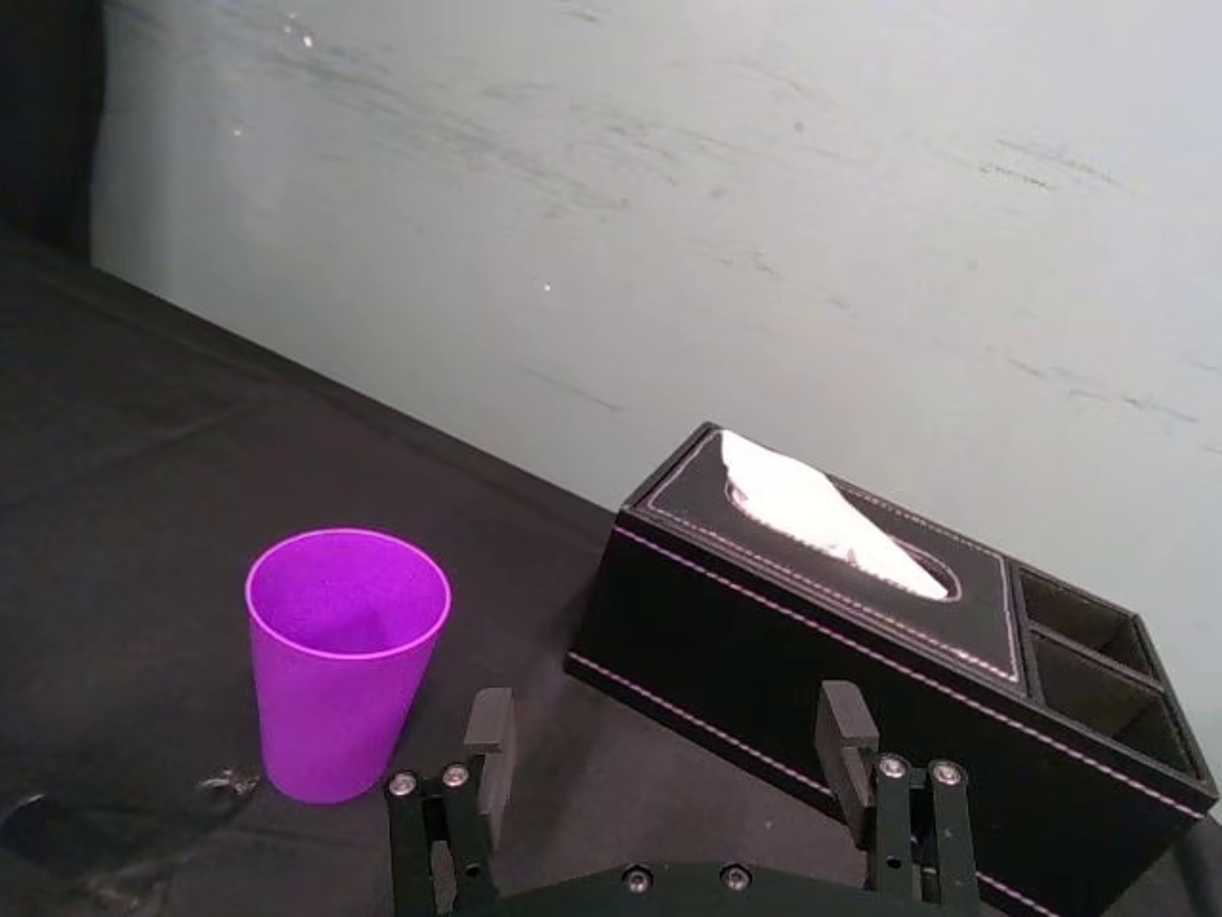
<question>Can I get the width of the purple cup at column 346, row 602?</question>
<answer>The purple cup at column 346, row 602 measures 5.3 centimeters across.</answer>
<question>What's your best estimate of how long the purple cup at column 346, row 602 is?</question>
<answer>Lengthwise, the purple cup at column 346, row 602 comes in at around 9.3 centimeters.</answer>
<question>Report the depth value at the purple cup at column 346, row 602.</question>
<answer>In this image, the depth of the purple cup at column 346, row 602 is roughly 28.1 centimeters.</answer>
